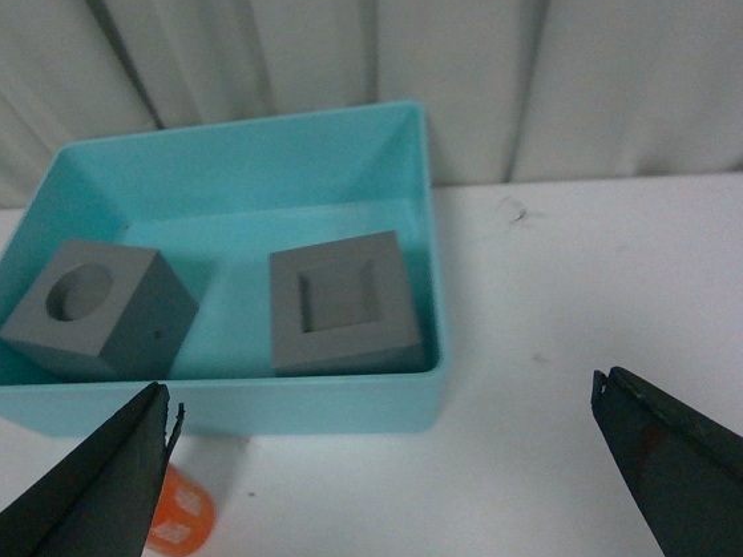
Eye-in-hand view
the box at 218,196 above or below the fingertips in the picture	above
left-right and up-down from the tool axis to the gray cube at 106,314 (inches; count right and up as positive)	-6.0, -5.5
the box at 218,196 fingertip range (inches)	16.6
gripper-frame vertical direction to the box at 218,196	down
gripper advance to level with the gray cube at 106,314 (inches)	8.7
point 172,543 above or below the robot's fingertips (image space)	below
